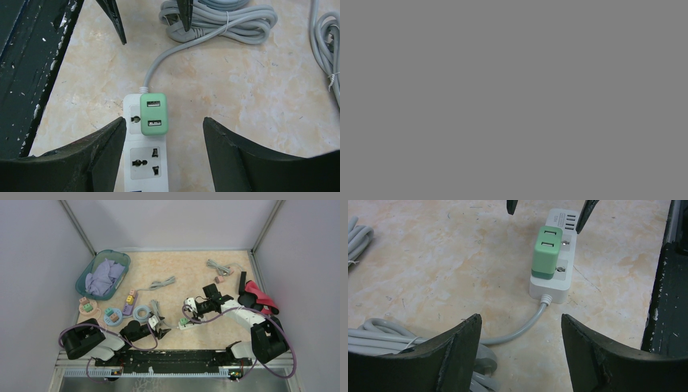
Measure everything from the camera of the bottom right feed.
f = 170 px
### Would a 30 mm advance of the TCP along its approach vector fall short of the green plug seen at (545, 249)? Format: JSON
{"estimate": true}

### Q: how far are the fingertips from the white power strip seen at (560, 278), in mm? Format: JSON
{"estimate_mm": 87}

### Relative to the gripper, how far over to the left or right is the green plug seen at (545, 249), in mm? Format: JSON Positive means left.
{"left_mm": -24}

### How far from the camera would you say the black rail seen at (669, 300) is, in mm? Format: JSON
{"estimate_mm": 222}

